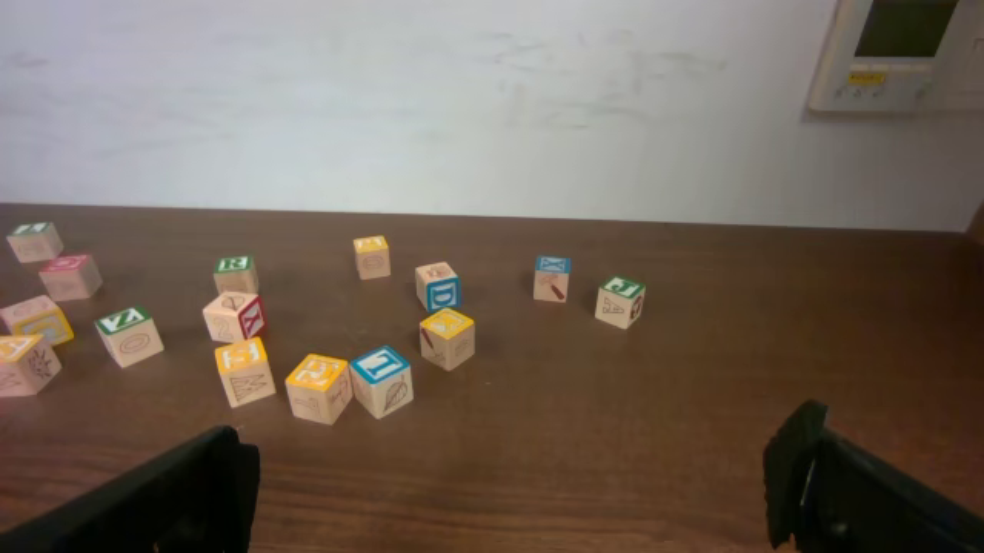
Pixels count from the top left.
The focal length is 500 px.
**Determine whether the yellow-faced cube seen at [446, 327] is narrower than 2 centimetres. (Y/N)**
N

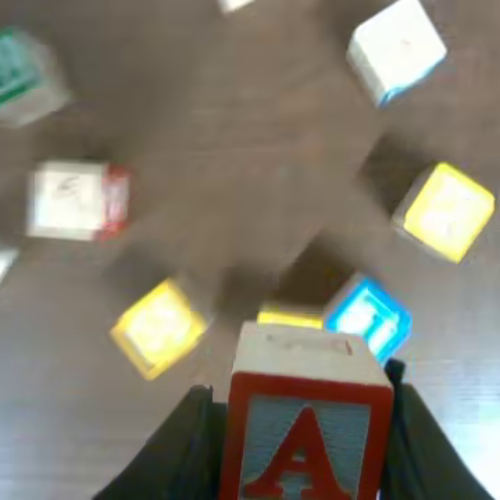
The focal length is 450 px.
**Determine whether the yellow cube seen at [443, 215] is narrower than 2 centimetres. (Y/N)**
N

